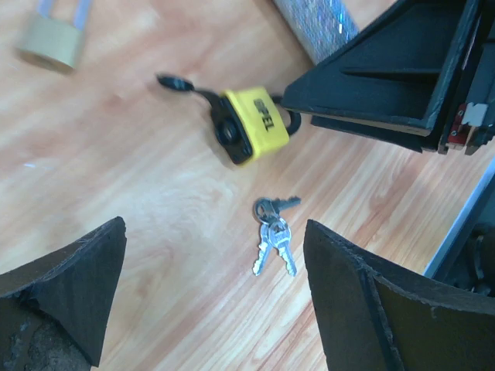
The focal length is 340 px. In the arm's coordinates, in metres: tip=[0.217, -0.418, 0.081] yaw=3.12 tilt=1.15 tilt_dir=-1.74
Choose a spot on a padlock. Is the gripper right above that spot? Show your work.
Padlock: at (53, 40)
Spot straight below the gripper: (178, 239)
Gap right in the image ≈ -0.084 m
Gap up in the image ≈ 0.110 m
Image right, in the arm's axes = (cos(yaw), sin(yaw)) = (cos(3.12), sin(3.12)) = (-1.000, 0.022)
Image up, in the arm's axes = (-sin(yaw), cos(yaw)) = (-0.022, -1.000)
Move = gap right × image right + gap up × image up = -0.084 × (-1.000, 0.022) + 0.110 × (-0.022, -1.000) = (0.082, -0.112) m
Target = tip + move = (0.217, -0.418) + (0.082, -0.112) = (0.299, -0.530) m
Length of the move = √(0.082² + (-0.112)²) = 0.139 m
Lined up (within 0.02 m)? 0.139 ≥ 0.02, so no
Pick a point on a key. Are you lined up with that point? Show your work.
Key: at (265, 246)
Spot straight below the gripper: (178, 239)
Gap right in the image ≈ 0.062 m
Gap up in the image ≈ -0.002 m
Image right, in the arm's axes = (cos(yaw), sin(yaw)) = (cos(3.12), sin(3.12)) = (-1.000, 0.022)
Image up, in the arm's axes = (-sin(yaw), cos(yaw)) = (-0.022, -1.000)
Move = gap right × image right + gap up × image up = 0.062 × (-1.000, 0.022) + (-0.002) × (-0.022, -1.000) = (-0.062, 0.003) m
Target = tip + move = (0.217, -0.418) + (-0.062, 0.003) = (0.155, -0.415) m
Length of the move = √((-0.062)² + 0.003²) = 0.062 m
Lined up (within 0.02 m)? 0.062 ≥ 0.02, so no
